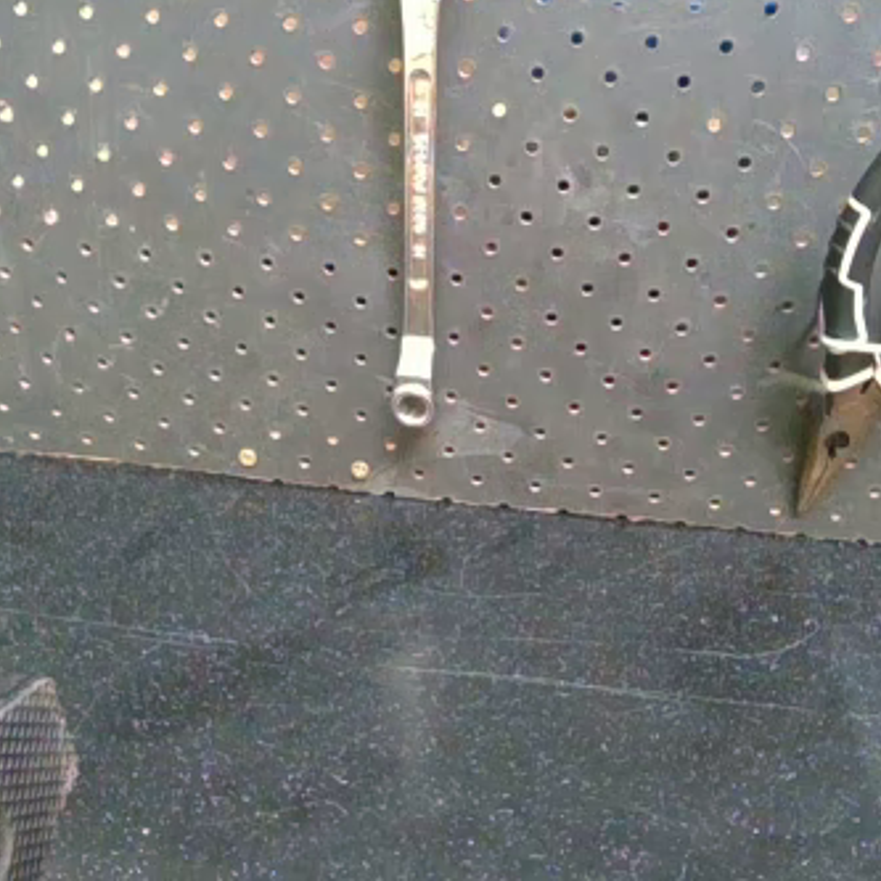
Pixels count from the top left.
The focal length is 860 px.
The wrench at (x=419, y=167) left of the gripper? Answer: Yes
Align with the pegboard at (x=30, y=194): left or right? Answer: left
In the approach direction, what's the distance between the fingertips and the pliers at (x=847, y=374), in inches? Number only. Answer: 8.7
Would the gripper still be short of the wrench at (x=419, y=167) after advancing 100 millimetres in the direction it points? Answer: Yes
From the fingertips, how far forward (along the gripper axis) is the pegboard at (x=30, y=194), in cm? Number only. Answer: 27.1
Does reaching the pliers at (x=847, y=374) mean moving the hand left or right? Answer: right
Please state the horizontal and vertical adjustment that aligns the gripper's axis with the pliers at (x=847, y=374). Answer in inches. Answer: 5.0 right, 2.1 down
